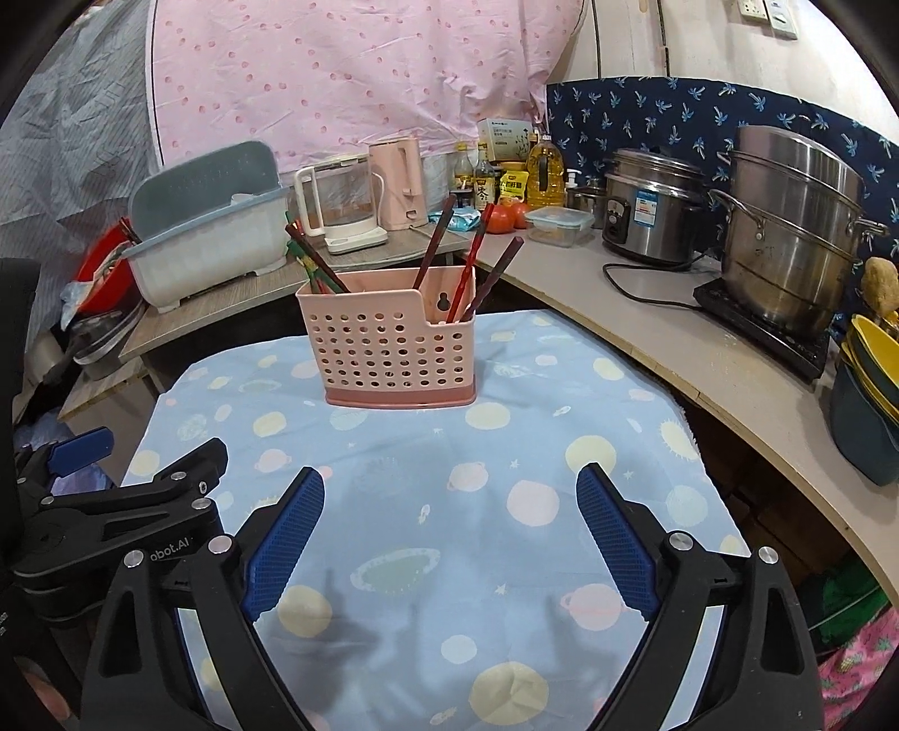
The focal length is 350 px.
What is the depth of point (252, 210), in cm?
55.3
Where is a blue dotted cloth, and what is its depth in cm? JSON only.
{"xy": [450, 592], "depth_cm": 22.9}
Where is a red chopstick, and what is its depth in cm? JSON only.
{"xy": [470, 313], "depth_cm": 33.6}
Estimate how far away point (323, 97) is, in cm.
66.7
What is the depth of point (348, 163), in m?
0.630
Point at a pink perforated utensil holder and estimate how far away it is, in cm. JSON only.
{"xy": [382, 353], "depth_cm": 36.3}
